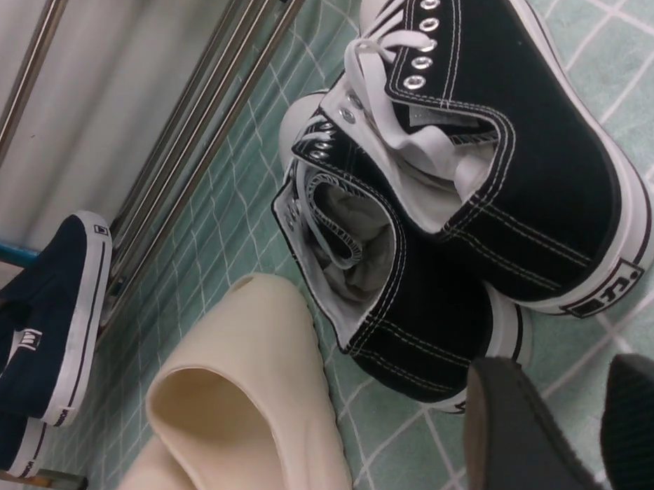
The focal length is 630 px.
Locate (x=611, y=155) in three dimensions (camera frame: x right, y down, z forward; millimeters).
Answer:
(107, -34, 246)

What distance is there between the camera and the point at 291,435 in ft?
1.150

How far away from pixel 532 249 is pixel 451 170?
0.148ft

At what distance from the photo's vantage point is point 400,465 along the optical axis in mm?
322

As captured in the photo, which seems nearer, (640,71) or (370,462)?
(640,71)

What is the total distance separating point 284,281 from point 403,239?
0.223 m

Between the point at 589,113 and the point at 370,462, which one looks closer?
the point at 589,113

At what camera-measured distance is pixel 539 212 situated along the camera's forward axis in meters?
0.228

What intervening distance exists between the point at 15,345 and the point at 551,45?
1.776 ft

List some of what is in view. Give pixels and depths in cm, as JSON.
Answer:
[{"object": "sneakers", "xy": [404, 296], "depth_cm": 25.5}]

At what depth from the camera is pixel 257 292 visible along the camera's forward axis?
1.465 feet

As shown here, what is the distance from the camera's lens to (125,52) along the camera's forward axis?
659 mm

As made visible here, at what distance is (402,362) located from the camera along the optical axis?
0.265m

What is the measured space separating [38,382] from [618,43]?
496mm

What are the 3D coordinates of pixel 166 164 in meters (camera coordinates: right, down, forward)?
(-0.173, -0.087, 0.682)

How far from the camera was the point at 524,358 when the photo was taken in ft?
0.928

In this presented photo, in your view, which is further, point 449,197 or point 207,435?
point 207,435

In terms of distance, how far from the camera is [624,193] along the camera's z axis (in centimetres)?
23.8
